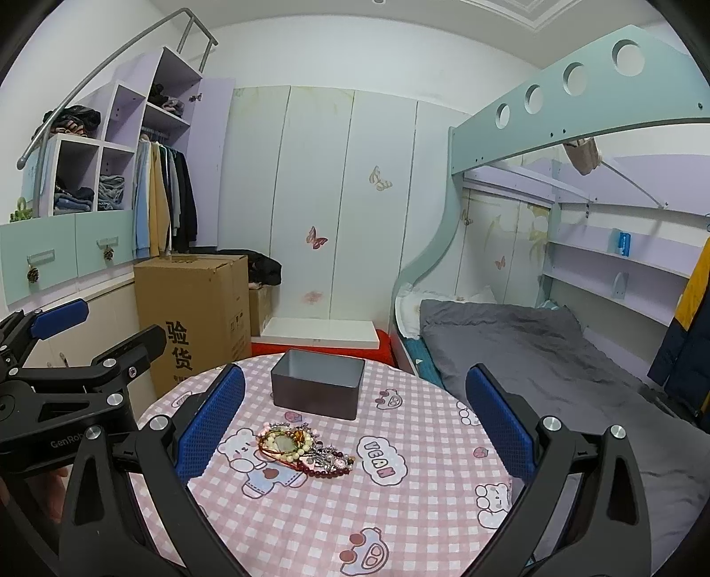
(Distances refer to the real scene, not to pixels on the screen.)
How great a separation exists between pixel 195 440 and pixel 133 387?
1.29 m

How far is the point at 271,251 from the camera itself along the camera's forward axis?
1.58 metres

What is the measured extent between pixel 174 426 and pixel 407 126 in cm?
174.6

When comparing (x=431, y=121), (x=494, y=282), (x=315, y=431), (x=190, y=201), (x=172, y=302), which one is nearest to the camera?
(x=315, y=431)

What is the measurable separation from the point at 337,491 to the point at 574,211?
2.06 m

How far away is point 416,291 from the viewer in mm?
1656

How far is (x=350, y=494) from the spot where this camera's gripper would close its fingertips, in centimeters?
24.9

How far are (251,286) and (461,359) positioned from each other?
1.03 meters

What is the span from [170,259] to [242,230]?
0.59 meters

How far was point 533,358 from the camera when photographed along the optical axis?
3.253 ft

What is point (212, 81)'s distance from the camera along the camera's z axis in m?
1.19

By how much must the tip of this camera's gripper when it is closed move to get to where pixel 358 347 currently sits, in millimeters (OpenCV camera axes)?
(20, 269, 1281)

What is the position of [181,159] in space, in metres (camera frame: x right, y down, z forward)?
(-0.960, -0.722, 1.179)

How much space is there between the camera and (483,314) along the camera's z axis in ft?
4.52

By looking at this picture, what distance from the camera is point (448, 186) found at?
150.8cm

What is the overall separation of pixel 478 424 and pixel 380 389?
0.643 feet

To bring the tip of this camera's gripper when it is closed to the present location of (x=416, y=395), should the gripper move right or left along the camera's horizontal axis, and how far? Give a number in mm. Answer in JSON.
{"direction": "right", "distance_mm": 115}

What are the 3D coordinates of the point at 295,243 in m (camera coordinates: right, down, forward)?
(-0.344, -0.270, 1.577)

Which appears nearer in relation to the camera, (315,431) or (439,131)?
(315,431)

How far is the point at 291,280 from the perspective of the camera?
163.1 cm

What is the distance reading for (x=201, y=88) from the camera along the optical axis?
1.18 m

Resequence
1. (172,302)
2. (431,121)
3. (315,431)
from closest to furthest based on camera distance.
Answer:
(315,431) → (172,302) → (431,121)

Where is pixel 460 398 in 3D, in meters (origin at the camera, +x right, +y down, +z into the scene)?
(0.357, 0.367, 0.819)

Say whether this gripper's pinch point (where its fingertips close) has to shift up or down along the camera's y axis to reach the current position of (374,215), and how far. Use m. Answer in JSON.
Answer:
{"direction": "up", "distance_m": 0.462}

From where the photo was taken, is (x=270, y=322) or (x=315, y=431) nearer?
(x=315, y=431)

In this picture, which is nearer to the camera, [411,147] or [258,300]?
[258,300]

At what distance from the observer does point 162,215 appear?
3.449ft
